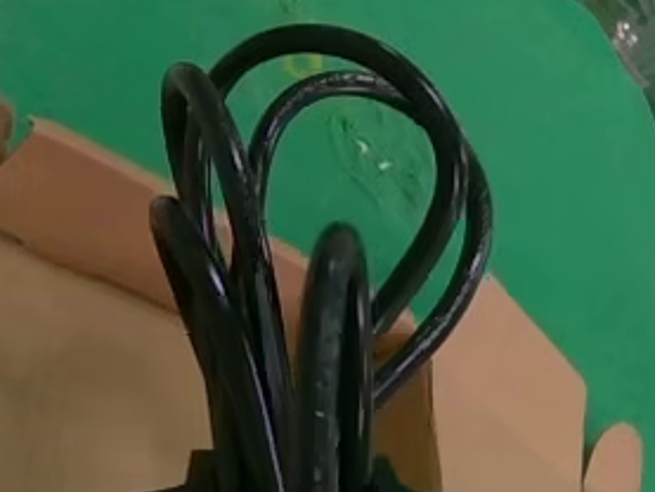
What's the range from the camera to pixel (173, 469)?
32.3cm
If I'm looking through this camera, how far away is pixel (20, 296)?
30.6cm
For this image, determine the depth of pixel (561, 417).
47.1cm
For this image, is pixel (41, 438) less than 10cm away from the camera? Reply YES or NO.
NO
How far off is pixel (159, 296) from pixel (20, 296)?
5.5cm
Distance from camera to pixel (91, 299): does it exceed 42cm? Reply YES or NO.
NO
